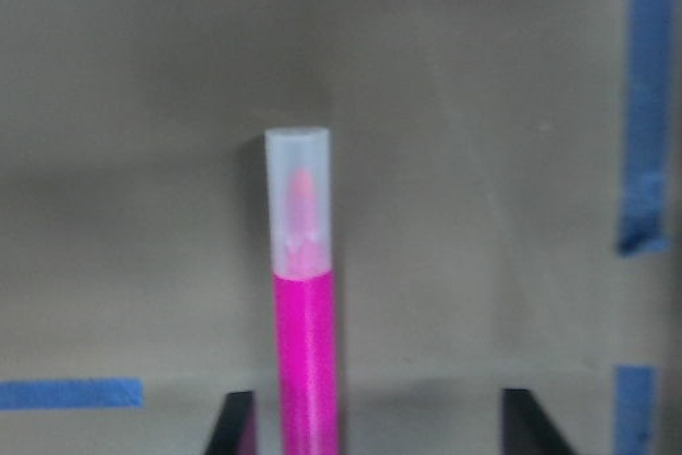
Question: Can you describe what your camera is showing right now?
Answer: I see a bright pink marker with a translucent cap lying on a dull grey-brown surface marked with strips of blue tape, with the dark tips of my gripper at the bottom edge.

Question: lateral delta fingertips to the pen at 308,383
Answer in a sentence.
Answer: In the left-right direction, the pen at 308,383 is displaced from the claw by 1.9 cm to the left.

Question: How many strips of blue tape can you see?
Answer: I can see three strips of blue tape.

